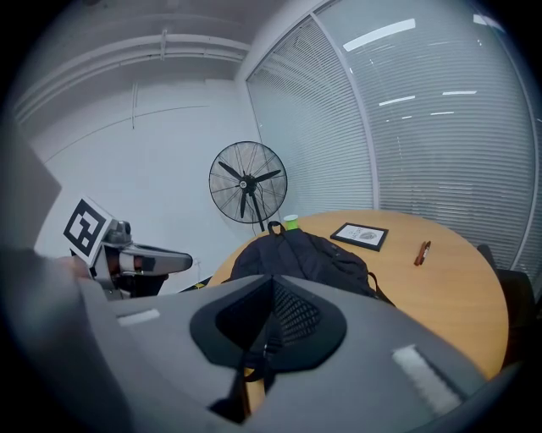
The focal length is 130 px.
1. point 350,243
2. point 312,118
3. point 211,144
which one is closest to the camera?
point 350,243

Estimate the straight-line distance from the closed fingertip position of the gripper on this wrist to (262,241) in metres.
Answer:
0.380

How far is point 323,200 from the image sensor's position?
3.390 feet

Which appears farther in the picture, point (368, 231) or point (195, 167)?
point (195, 167)

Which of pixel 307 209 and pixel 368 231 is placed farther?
pixel 307 209

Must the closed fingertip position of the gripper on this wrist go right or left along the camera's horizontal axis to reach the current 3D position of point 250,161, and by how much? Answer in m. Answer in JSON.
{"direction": "left", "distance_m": 0.210}

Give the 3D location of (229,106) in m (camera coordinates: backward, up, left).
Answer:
(-1.245, 1.316, 0.540)

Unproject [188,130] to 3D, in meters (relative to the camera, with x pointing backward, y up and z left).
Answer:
(-1.100, 0.922, 0.940)

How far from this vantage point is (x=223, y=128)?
4.153 feet

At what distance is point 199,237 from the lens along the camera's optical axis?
133.2cm

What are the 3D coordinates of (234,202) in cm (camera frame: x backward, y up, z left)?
(-120.9, 11.6, 38.9)

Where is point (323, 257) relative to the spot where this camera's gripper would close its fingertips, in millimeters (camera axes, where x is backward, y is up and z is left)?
(-244, -74, -153)

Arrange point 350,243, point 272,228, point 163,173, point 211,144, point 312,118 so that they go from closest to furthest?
point 350,243
point 272,228
point 312,118
point 163,173
point 211,144

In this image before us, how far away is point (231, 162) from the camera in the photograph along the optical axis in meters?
1.110

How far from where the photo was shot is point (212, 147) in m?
1.259

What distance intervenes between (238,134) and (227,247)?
1.389m

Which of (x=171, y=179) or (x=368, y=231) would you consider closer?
(x=368, y=231)

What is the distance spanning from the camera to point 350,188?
0.817 metres

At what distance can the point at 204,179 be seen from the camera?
127.9cm

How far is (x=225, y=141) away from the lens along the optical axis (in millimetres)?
1306

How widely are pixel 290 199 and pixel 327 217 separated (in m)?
0.652

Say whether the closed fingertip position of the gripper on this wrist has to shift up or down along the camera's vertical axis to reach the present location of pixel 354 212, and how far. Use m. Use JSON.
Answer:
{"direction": "up", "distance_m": 0.063}

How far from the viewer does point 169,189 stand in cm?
111.3

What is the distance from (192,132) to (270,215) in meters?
1.260

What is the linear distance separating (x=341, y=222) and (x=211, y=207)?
1.299m

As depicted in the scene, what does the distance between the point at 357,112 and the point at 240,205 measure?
1187mm

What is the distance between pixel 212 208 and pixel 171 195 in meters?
0.464
